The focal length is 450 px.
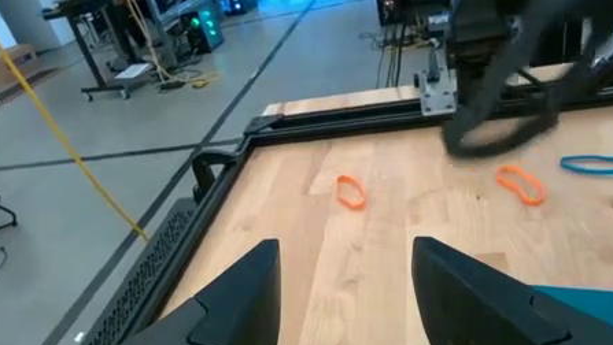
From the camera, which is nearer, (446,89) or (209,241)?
(209,241)

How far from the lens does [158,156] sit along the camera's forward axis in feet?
9.283

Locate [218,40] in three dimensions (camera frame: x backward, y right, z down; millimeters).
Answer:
(-4946, -980, -1476)

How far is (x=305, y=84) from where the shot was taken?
3347 millimetres

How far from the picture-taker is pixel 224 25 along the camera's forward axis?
18.529 feet

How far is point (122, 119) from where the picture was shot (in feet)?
11.871

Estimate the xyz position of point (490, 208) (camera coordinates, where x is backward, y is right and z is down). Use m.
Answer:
(-0.478, 0.197, 0.039)

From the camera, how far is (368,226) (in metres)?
0.499

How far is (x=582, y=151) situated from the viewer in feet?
1.723

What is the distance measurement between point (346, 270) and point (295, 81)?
122.66 inches

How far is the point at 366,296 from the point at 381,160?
0.242 metres

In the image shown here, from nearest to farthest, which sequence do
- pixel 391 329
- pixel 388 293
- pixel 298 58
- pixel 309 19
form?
pixel 391 329 → pixel 388 293 → pixel 298 58 → pixel 309 19

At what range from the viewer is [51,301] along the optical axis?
6.032ft

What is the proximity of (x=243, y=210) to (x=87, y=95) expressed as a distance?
4.498 metres

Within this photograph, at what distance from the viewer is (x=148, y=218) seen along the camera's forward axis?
2233 mm

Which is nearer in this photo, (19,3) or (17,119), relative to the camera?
(17,119)

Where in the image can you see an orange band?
(350,192)

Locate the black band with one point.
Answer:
(501, 129)

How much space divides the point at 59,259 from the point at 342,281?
208.9cm
